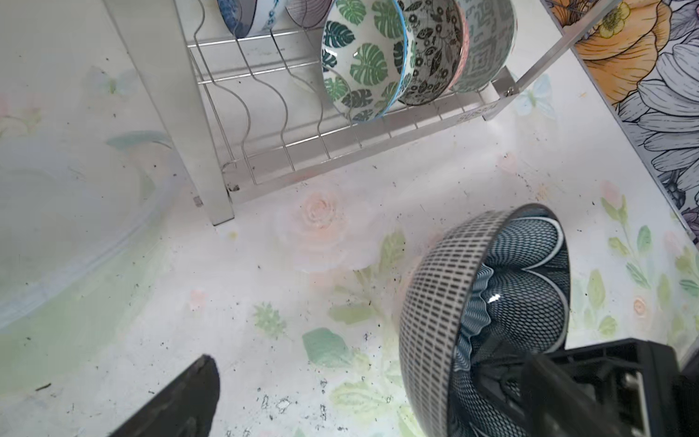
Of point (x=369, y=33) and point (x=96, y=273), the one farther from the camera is point (x=369, y=33).
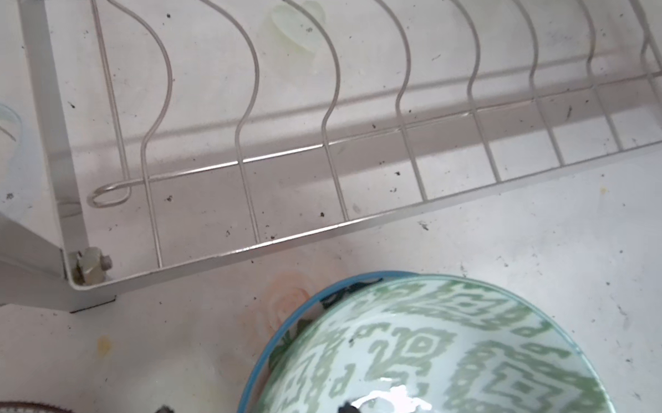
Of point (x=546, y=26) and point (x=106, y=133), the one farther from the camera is point (x=546, y=26).
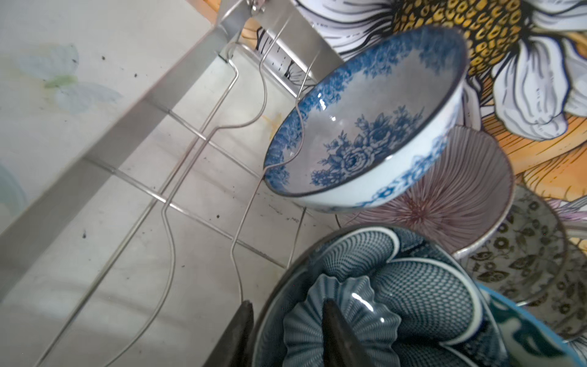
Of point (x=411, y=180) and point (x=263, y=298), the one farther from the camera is point (x=263, y=298).
